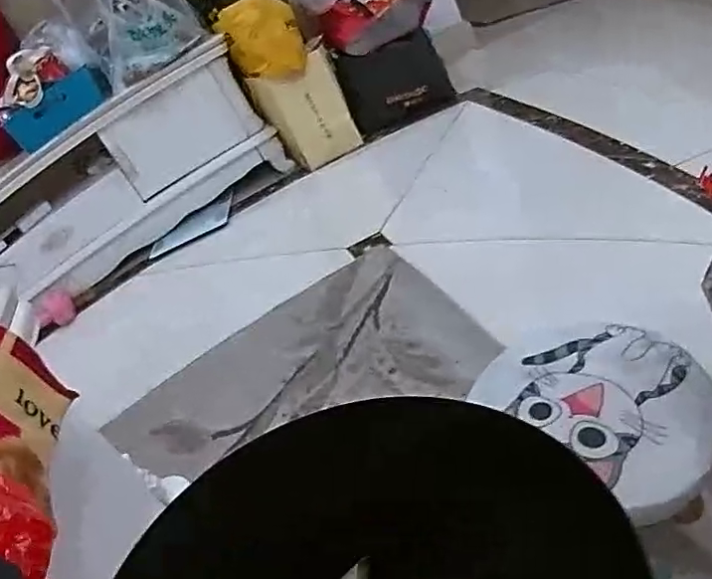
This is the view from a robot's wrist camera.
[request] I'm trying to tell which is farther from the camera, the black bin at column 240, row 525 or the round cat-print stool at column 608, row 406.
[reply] the round cat-print stool
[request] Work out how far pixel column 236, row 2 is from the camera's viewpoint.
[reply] 160 centimetres
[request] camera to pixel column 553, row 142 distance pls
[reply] 144 centimetres
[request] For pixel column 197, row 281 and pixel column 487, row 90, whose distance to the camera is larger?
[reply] pixel column 487, row 90
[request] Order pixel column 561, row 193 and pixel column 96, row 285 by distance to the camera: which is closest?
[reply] pixel column 561, row 193
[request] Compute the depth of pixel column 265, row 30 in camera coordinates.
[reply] 160 centimetres
